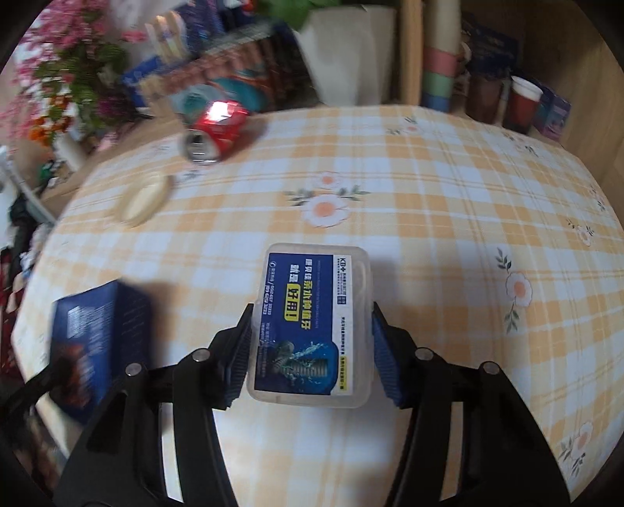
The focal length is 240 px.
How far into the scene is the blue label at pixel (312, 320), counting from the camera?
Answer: 3.9 inches
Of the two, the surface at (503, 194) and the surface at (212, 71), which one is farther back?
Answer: the surface at (212, 71)
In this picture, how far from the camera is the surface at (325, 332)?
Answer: 3.8 inches
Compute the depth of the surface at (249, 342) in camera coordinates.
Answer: 3.7 inches
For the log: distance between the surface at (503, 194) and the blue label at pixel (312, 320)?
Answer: 9.2 inches
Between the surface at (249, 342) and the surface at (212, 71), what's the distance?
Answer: 16.1 inches
